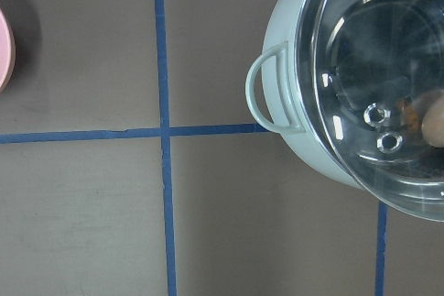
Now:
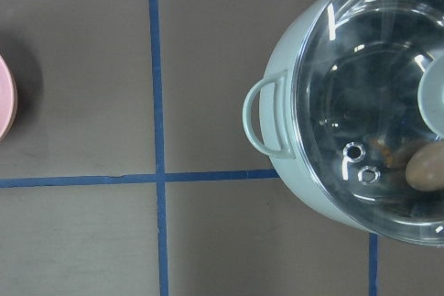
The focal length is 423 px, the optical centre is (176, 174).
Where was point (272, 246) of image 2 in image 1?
[279, 201]
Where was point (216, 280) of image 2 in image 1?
[222, 236]
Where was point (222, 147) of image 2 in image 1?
[228, 99]
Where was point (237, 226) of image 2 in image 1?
[244, 181]
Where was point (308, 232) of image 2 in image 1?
[317, 186]
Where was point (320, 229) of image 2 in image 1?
[329, 184]
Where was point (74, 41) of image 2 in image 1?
out of view
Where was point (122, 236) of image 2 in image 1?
[126, 192]
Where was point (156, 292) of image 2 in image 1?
[161, 248]
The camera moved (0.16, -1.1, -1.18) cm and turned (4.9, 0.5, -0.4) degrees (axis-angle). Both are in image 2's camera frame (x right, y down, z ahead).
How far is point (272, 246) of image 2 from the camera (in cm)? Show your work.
Same point in image 1: (279, 201)
Lens distortion: small
With the camera's turn undone = (279, 201) rotated by (-4.9, -0.5, 0.4) degrees = (276, 238)
Shift in y = 238 − 246 = -8 px, too small to triangulate
Depth ≈ 48.0 cm
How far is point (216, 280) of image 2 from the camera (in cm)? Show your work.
Same point in image 1: (222, 236)
Lens distortion: small
With the camera's turn undone = (222, 236) rotated by (-4.9, -0.5, 0.4) degrees = (218, 274)
Shift in y = 274 − 280 = -6 px, too small to triangulate
Depth ≈ 48.3 cm
